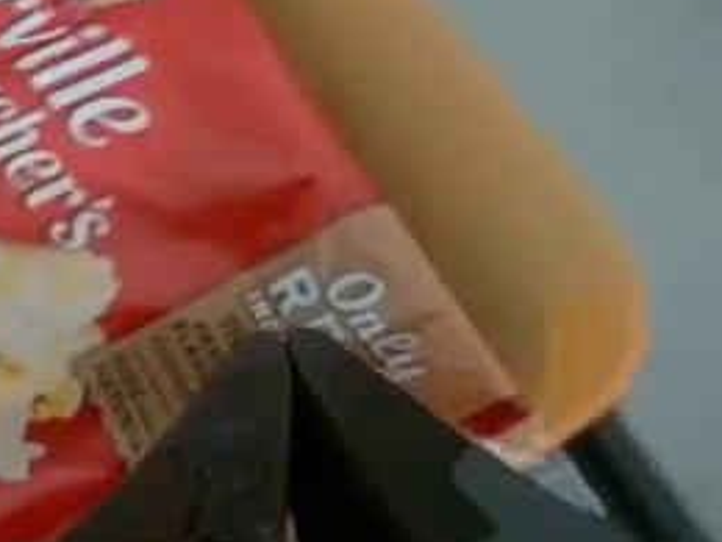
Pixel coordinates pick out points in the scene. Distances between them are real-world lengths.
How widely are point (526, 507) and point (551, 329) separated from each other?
66 millimetres

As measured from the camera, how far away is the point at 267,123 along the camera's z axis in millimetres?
134

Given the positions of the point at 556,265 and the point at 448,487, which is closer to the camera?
the point at 448,487

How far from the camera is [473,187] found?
136 millimetres

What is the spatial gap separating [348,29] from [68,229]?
5.5 centimetres

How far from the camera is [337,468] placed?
8.1 centimetres

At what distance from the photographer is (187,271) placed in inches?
4.89

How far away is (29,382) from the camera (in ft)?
0.38

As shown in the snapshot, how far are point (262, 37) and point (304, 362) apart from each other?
66mm

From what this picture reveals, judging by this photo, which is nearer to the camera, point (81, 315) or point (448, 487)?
point (448, 487)

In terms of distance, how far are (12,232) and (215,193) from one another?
3.0cm

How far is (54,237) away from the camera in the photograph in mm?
122

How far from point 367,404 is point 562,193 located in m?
0.06

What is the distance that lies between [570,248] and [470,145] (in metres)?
0.02

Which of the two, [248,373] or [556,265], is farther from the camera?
[556,265]

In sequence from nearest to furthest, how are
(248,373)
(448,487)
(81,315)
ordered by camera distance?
(448,487)
(248,373)
(81,315)

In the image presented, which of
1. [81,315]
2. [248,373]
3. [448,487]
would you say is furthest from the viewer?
[81,315]

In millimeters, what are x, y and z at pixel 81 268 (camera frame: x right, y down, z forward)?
(-39, 0, 121)

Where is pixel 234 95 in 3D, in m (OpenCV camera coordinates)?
(-0.020, -0.027, 0.136)

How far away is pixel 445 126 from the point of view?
0.14 metres

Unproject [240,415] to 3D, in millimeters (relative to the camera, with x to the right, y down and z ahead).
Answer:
(-11, 13, 80)

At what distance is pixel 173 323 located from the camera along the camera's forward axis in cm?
12.1

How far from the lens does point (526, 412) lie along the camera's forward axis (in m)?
0.13
